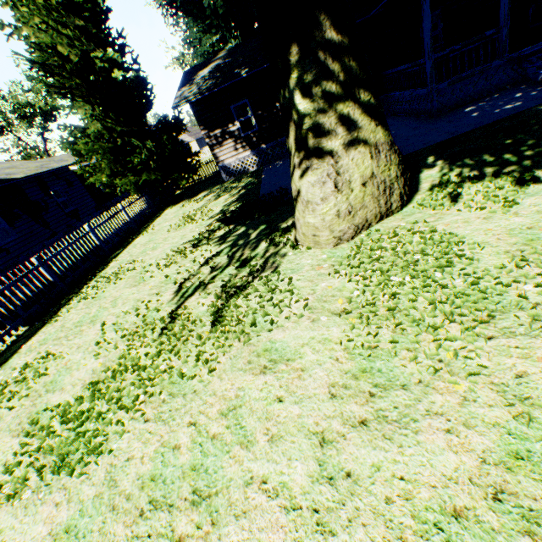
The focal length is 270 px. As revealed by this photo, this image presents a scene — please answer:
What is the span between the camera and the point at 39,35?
40.4 feet

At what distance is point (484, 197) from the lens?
4.61m

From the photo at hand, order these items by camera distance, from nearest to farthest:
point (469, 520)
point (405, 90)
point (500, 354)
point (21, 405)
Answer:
1. point (469, 520)
2. point (500, 354)
3. point (21, 405)
4. point (405, 90)

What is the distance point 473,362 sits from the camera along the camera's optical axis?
8.38 feet

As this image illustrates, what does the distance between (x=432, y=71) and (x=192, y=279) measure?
37.6 ft

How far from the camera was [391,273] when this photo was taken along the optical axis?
3.94m

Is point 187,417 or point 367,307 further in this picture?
point 367,307

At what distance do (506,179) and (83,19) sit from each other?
1812 cm

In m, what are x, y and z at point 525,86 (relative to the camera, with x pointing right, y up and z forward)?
(9.07, 6.56, 9.66)

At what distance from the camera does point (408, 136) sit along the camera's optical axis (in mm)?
9906

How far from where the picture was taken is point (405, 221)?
16.8 feet

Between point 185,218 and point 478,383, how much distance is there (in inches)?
462

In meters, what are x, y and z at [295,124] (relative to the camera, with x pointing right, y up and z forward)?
(0.45, 2.74, 5.08)

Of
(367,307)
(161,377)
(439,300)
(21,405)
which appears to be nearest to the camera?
(439,300)

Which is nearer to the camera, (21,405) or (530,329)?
(530,329)

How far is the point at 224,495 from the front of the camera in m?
2.40

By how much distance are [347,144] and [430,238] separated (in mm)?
2190

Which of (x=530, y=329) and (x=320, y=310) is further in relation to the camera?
(x=320, y=310)

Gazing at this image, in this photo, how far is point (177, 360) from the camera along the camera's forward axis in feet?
13.8

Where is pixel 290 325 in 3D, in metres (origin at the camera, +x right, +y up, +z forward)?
(0.29, -0.79, 3.90)

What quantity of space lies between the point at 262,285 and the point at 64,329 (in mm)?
5492

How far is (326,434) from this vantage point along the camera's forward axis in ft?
8.21

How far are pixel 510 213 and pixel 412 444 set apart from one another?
154 inches
